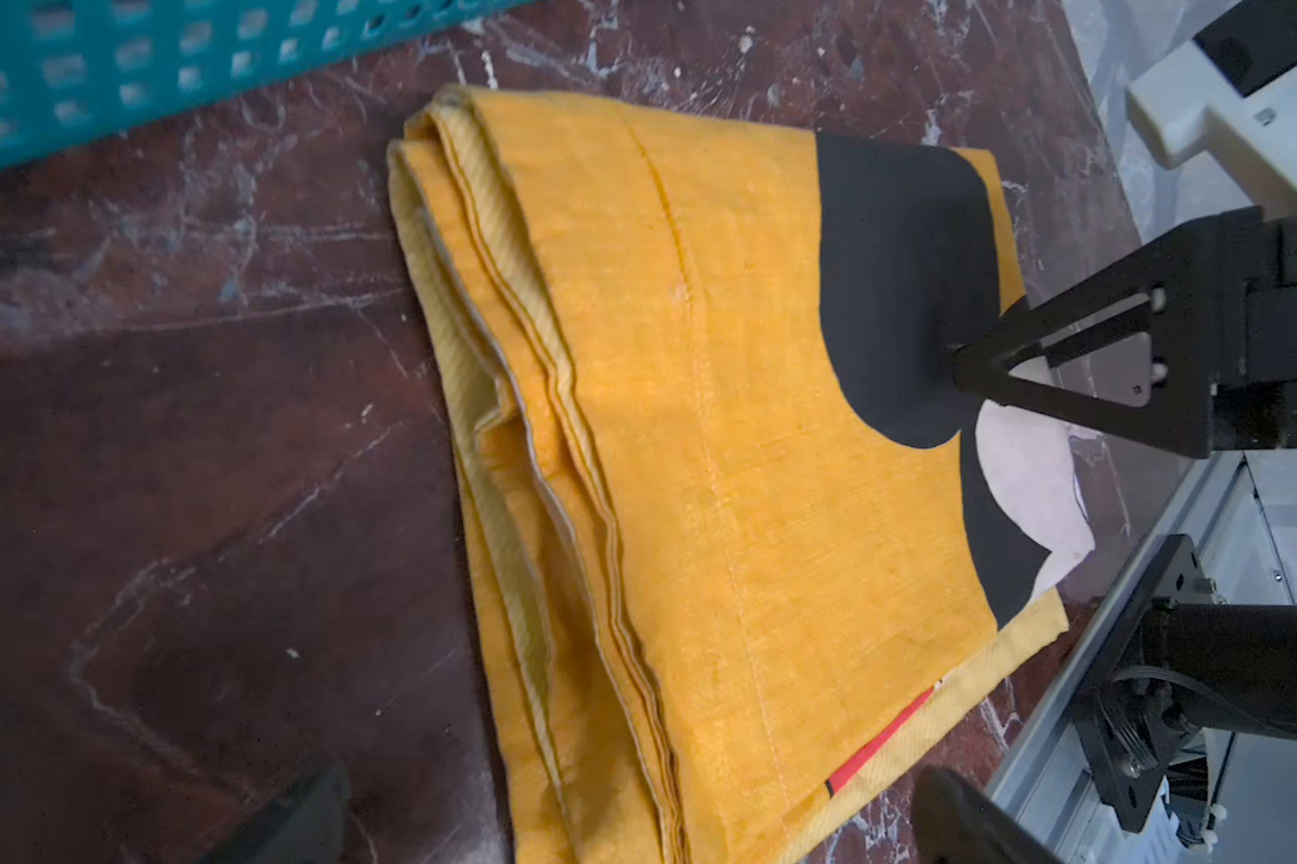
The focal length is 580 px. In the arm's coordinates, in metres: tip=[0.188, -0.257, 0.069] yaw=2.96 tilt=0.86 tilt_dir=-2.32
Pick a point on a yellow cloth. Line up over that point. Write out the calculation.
Yellow cloth: at (726, 590)
Spot straight below the gripper: (498, 736)
Offset right in the picture: about 0.059 m
Offset up in the picture: about 0.033 m
Picture right, in the arm's axes = (cos(yaw), sin(yaw)) = (cos(2.96), sin(2.96)) = (-0.984, 0.181)
Picture up, in the arm's axes = (-sin(yaw), cos(yaw)) = (-0.181, -0.984)
Move = offset right * picture right + offset up * picture up = 0.059 * (-0.984, 0.181) + 0.033 * (-0.181, -0.984) = (-0.064, -0.022) m
New position = tip + move = (0.188, -0.257) + (-0.064, -0.022) = (0.124, -0.279) m
Distance to move = sqrt((-0.064)^2 + (-0.022)^2) = 0.068 m
Lined up to begin with (within 0.02 m)? 0.068 >= 0.02, so no
